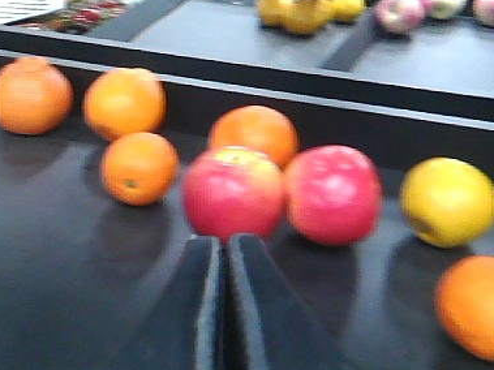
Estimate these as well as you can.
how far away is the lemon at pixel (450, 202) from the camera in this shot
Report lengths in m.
0.580
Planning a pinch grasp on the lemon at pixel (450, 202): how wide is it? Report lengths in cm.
8.1
